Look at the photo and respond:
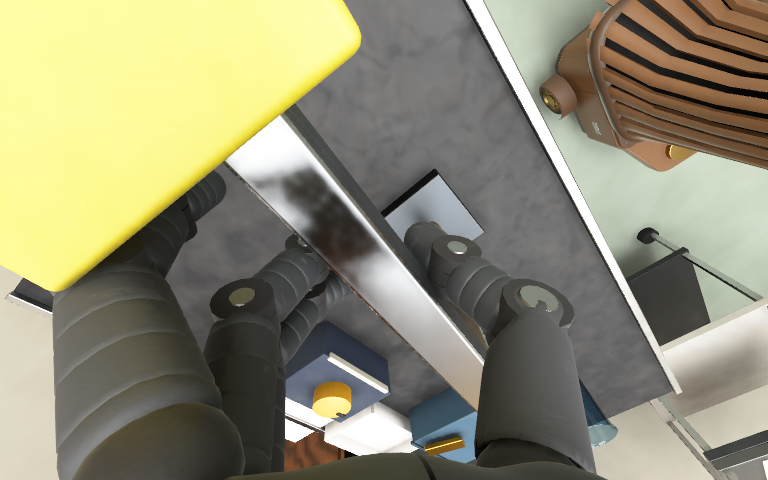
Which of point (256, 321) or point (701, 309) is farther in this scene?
point (701, 309)

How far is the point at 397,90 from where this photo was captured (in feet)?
0.931

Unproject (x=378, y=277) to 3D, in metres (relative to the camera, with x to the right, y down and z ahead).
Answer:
(-0.002, 0.013, 0.102)

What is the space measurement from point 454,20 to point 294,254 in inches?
10.51

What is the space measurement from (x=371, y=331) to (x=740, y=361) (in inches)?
67.94

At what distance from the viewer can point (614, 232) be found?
1.474 m

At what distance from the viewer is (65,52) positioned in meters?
0.035

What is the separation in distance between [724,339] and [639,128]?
37.06 inches

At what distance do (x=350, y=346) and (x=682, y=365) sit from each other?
1521 mm

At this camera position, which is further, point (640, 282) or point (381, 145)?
point (640, 282)

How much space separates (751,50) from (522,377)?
1028 mm

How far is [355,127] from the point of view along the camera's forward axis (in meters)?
0.298

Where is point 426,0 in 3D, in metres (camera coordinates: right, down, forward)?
(0.036, -0.203, 0.250)

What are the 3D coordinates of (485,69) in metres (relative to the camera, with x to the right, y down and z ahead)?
(0.097, -0.162, 0.281)

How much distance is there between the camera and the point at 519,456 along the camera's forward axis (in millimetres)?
56

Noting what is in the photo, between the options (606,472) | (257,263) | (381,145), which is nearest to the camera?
(381,145)

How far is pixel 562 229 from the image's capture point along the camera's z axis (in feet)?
1.274

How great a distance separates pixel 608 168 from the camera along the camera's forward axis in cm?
128.5

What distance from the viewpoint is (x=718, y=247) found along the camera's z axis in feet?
5.218

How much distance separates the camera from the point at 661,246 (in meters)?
1.551

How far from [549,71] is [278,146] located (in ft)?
4.274

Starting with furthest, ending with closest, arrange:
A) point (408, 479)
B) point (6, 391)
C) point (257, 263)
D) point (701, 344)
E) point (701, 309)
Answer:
point (701, 309)
point (701, 344)
point (6, 391)
point (257, 263)
point (408, 479)

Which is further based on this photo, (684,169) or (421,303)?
(684,169)
